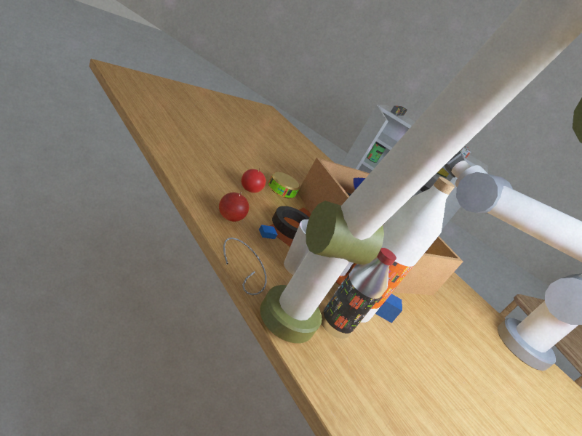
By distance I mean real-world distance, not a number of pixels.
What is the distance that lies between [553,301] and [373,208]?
65.3 cm

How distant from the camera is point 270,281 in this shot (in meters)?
0.733

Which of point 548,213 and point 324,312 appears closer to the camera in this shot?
point 324,312

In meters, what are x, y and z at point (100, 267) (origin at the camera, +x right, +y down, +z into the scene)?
(-0.687, 0.180, 1.390)

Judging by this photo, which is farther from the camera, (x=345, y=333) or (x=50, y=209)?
(x=50, y=209)

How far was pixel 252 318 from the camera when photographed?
64.4cm

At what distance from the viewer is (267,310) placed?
627mm

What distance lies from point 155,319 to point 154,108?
699 millimetres

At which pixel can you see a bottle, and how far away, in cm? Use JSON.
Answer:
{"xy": [357, 295], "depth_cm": 64.5}

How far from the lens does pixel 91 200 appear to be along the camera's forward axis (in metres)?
1.655

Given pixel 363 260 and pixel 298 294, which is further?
pixel 298 294

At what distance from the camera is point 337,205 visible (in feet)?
1.807

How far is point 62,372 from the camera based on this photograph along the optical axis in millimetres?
1045

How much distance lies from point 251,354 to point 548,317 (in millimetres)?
925

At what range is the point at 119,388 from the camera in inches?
42.54

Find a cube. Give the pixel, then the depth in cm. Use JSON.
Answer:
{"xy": [391, 308], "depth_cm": 79.1}

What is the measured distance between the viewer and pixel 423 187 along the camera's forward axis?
234.8 centimetres

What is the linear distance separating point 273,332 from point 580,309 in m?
0.701

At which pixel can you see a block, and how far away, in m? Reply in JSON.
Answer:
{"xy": [268, 232], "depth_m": 0.837}

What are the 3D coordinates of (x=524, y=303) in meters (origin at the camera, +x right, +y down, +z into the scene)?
(1.036, 0.379, 1.704)
